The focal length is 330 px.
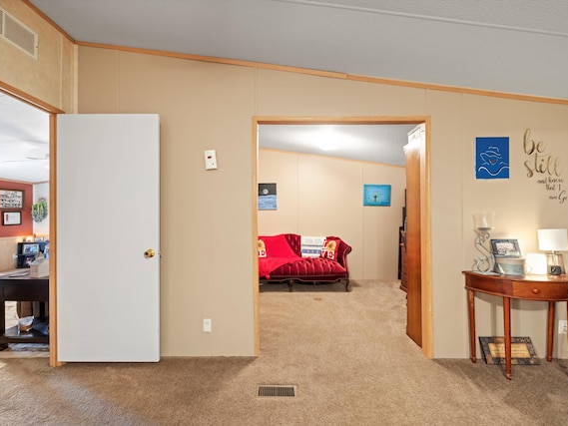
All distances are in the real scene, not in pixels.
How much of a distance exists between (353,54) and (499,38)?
904 mm

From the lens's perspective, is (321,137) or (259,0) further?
(321,137)

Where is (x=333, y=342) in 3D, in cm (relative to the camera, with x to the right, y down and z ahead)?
(48, 124, 313)

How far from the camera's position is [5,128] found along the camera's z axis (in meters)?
3.84

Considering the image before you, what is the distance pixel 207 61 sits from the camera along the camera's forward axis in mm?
2765

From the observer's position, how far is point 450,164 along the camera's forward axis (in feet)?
9.06

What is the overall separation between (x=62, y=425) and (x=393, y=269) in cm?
558

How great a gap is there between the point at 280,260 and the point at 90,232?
339 centimetres

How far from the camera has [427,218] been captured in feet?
9.10

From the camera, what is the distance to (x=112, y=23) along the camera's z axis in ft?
7.73

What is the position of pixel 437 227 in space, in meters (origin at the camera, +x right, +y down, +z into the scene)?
(1.29, 0.13, 2.77)

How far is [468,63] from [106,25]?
264cm

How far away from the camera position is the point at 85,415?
1.96 metres

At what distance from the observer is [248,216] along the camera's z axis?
2766mm

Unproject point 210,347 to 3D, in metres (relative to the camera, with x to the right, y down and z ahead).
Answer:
(-0.62, 1.14, 2.75)

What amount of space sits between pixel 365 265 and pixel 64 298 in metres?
4.97

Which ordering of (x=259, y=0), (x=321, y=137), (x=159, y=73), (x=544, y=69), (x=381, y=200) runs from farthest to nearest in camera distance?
(x=381, y=200) → (x=321, y=137) → (x=159, y=73) → (x=544, y=69) → (x=259, y=0)

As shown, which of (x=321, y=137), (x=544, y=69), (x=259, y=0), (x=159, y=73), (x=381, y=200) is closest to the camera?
(x=259, y=0)

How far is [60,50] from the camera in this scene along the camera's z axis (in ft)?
8.45

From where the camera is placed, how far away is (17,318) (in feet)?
12.7

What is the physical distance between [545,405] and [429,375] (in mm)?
679

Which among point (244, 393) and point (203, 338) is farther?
point (203, 338)

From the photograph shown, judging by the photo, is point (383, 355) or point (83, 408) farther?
point (383, 355)
